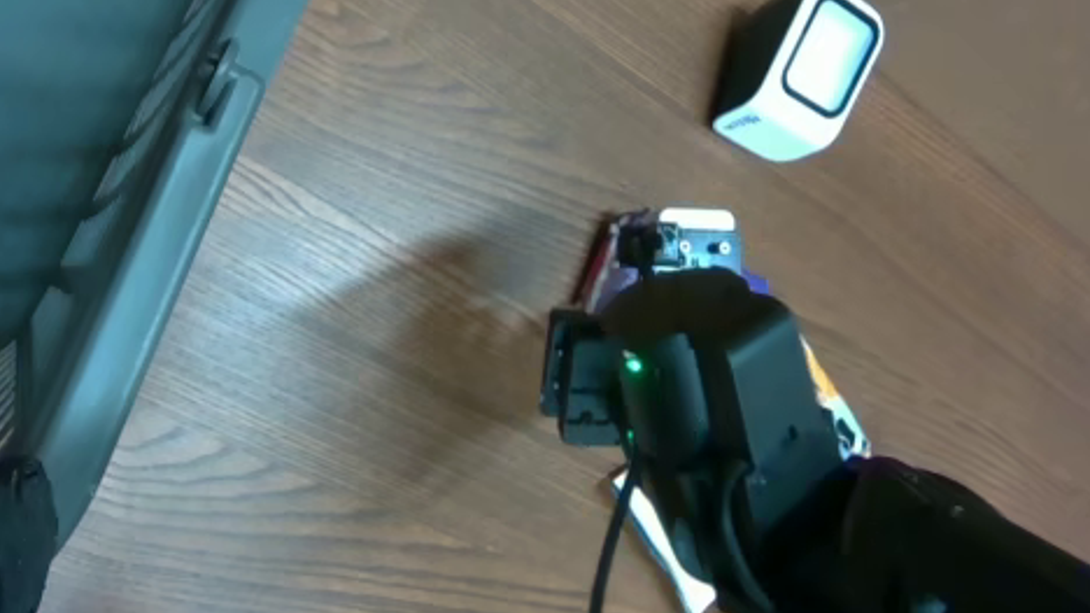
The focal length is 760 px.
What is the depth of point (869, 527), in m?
0.083
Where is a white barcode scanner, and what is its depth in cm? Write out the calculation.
Pixel: (809, 43)
Edge pixels: (732, 37), (856, 97)
Apparent size = sqrt((856 - 732)**2 + (97 - 37)**2) = 138 px
Physical size ~ 10.9 cm
Depth = focal length * physical size / apparent size = 760 * 10.9 / 138 = 60.0 cm
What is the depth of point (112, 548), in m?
0.423
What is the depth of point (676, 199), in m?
0.611
